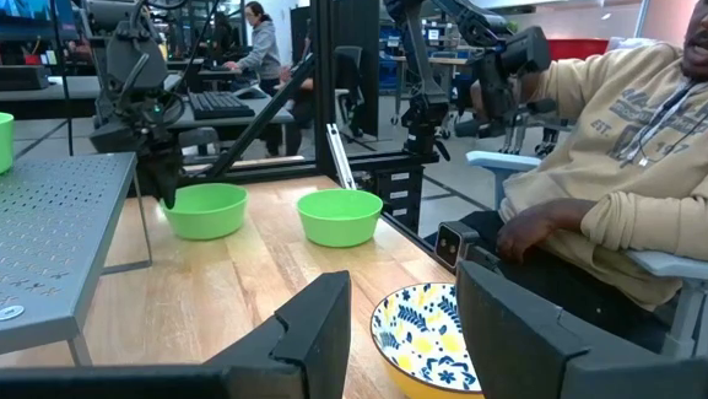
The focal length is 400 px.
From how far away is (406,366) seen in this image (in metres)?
0.311

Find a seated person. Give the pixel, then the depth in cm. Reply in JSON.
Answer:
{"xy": [631, 166], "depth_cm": 56.4}

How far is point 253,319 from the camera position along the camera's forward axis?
1.250 feet

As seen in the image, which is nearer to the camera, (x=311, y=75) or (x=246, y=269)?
(x=246, y=269)

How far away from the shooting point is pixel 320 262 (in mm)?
488

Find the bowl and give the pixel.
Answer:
(206, 211)

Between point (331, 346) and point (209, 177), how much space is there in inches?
28.43

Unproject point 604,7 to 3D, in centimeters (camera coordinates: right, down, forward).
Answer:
(222.4, -170.1, 347.4)

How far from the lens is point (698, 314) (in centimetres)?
51.7

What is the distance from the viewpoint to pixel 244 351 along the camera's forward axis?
0.199 feet

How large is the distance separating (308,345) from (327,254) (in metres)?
0.446

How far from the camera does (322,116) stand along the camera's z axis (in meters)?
0.795

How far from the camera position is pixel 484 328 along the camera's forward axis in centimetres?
8.4

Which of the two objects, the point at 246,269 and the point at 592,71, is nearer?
the point at 246,269

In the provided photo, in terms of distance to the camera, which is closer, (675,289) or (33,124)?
(675,289)

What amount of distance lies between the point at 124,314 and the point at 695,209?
649 millimetres

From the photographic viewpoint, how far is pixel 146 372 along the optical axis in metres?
0.035

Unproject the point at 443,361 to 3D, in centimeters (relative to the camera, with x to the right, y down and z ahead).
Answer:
(7.4, 13.4, 32.3)

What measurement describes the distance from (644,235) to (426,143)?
53.2 cm
